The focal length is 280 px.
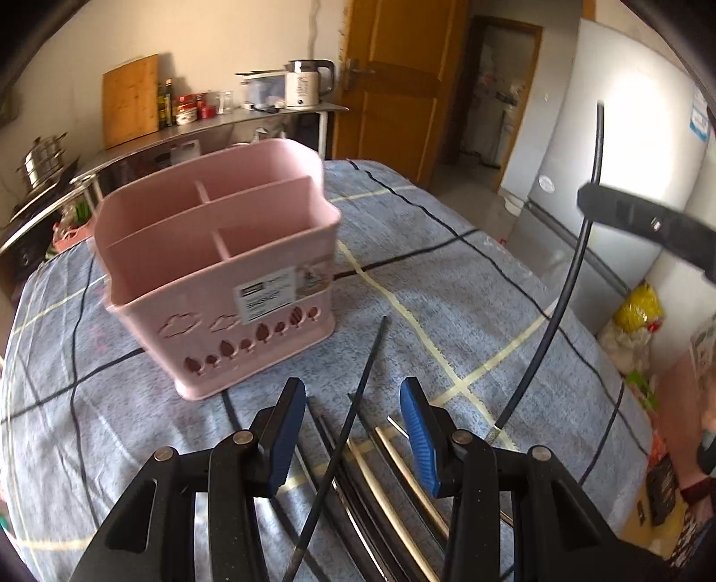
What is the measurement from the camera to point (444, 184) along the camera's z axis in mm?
2292

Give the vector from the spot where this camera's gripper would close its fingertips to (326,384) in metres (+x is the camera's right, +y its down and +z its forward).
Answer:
(-0.021, 0.019, 0.074)

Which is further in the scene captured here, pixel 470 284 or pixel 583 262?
pixel 583 262

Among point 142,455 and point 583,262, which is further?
point 583,262

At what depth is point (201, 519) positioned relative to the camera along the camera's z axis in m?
0.123

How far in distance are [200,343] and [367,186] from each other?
0.380 m

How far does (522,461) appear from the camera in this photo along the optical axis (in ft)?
0.198

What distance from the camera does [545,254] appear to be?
2.509 ft

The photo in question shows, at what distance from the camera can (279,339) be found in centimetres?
20.4

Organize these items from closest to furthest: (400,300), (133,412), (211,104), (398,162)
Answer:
(133,412), (400,300), (211,104), (398,162)

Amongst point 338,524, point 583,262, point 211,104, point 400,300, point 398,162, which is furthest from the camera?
point 398,162

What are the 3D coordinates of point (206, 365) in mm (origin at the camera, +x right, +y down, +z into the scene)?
(-104, 37, 172)

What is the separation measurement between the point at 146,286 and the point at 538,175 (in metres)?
1.011

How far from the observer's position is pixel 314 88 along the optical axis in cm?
84.7

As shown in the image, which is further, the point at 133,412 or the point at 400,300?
the point at 400,300

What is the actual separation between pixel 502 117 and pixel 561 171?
3243mm

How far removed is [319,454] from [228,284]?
124 mm

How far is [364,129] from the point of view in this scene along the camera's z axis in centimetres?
121.5

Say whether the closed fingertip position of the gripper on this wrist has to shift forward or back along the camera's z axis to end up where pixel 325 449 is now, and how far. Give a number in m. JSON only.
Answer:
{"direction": "forward", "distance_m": 0.041}

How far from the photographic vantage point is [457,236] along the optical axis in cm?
35.5

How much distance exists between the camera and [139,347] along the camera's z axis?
197 millimetres

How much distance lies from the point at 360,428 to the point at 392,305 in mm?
119

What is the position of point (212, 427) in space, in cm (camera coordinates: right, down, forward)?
(-10.4, 8.3, 16.9)

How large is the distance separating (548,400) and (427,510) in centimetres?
15.7

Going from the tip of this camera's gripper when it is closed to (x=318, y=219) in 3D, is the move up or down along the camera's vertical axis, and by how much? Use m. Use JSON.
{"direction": "up", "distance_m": 0.100}

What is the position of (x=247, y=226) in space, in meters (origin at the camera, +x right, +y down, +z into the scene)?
(-0.071, -0.058, 0.166)

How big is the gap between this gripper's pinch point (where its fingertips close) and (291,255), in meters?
0.080
